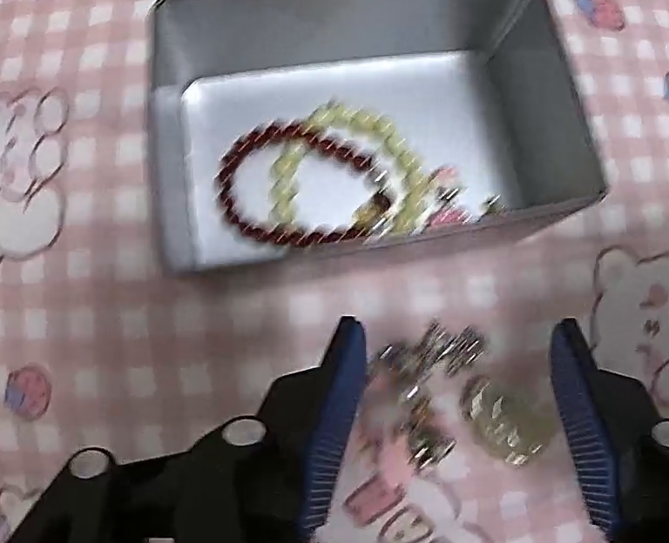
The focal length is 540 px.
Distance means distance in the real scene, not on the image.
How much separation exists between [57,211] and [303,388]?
164 millimetres

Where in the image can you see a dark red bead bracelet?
(247, 194)

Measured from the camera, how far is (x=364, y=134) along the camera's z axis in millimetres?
221

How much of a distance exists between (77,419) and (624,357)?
241 mm

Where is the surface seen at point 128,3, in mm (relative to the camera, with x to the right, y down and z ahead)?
(-108, -124, 226)

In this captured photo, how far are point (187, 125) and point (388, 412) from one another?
14.3 cm

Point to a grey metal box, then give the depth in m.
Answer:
(535, 54), 0.184 m

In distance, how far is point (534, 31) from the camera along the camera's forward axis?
0.180 m

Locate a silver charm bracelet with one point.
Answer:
(431, 360)

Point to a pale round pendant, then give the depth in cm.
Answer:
[509, 417], 21.2 cm

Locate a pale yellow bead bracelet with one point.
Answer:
(373, 129)

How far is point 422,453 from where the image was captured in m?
0.208

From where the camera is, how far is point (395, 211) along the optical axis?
0.217 meters

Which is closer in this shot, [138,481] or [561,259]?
[138,481]

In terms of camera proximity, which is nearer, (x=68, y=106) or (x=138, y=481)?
(x=138, y=481)

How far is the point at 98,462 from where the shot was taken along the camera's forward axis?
84 mm

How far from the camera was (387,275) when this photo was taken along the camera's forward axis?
21.7 cm

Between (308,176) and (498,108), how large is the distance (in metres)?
0.093

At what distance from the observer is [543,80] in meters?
0.184

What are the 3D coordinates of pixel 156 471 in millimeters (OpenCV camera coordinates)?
(-31, 33, 81)

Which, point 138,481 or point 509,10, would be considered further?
point 509,10

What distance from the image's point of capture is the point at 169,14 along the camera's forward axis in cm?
16.2
